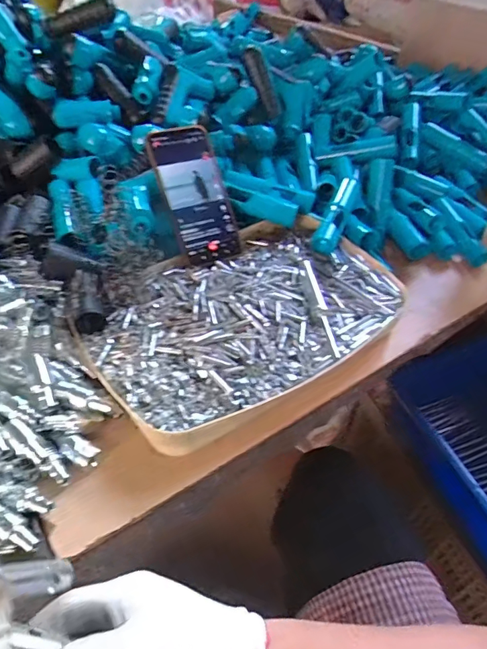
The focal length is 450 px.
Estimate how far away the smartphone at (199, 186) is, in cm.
54.4
